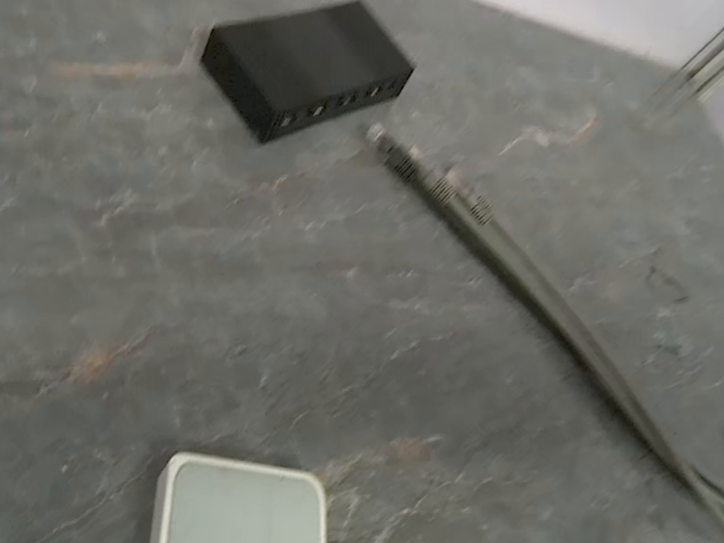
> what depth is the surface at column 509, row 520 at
33.5 centimetres
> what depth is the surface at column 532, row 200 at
50.3 centimetres
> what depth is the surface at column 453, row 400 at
35.9 centimetres
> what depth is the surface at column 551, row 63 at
63.9 centimetres
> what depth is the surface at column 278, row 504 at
25.4 centimetres
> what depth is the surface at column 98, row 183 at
31.8 centimetres
